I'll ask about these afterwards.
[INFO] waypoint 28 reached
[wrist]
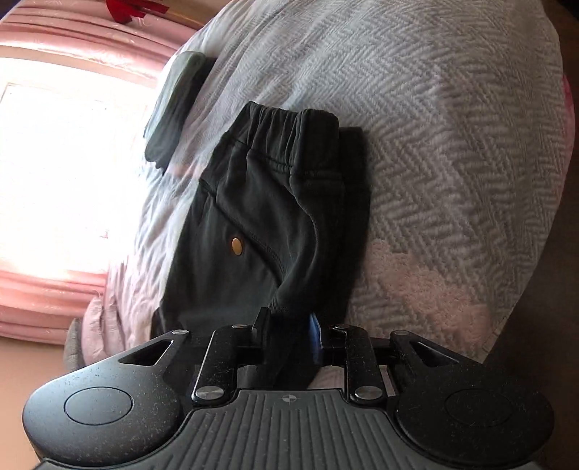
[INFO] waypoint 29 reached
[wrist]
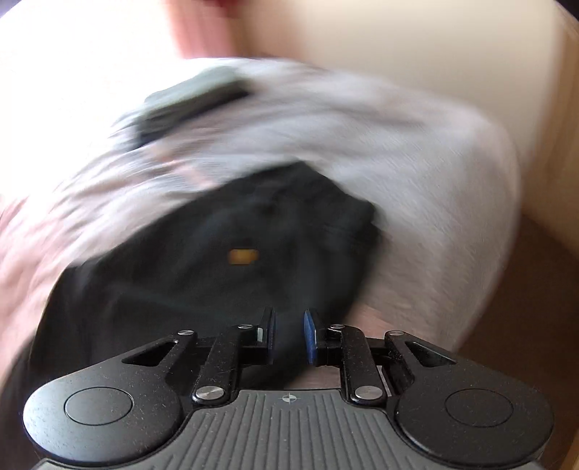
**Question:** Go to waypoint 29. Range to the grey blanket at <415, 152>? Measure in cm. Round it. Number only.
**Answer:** 35

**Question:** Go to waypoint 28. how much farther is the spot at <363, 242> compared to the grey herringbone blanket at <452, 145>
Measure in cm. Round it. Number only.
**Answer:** 5

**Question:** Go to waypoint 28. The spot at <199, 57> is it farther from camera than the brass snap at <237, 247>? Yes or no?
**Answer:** yes

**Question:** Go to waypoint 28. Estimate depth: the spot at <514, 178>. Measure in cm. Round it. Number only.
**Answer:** 11

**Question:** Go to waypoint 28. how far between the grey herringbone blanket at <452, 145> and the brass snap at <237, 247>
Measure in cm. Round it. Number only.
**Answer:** 18

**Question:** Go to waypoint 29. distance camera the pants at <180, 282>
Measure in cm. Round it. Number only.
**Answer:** 26

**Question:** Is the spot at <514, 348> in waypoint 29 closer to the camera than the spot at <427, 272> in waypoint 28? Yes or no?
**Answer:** no

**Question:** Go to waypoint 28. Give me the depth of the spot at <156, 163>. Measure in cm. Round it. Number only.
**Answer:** 58

